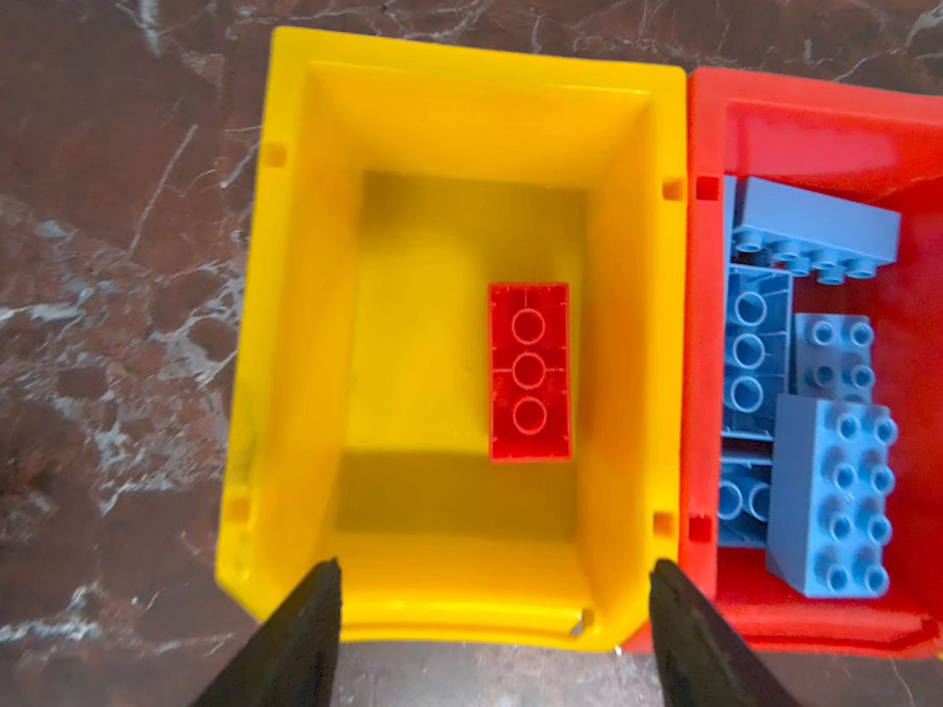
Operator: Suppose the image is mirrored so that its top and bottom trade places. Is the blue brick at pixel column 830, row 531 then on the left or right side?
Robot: right
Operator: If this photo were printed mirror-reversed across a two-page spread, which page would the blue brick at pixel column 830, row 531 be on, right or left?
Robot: left
